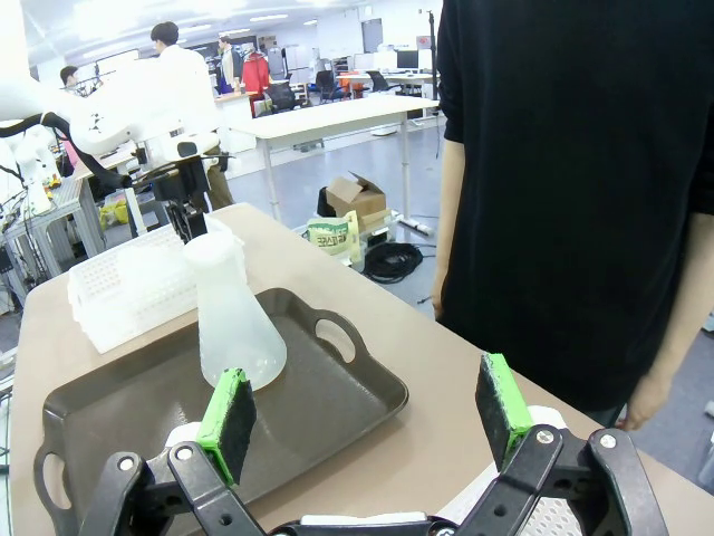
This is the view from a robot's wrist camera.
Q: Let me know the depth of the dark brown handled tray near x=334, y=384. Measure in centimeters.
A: 43.9 cm
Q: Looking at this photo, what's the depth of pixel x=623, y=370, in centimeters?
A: 44.5 cm
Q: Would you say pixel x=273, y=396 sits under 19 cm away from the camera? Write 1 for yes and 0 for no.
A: 0
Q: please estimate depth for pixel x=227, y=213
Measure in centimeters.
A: 91.4 cm
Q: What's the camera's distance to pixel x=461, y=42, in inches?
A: 17.5 in
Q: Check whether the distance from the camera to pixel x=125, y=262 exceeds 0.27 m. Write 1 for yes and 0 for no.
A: 1
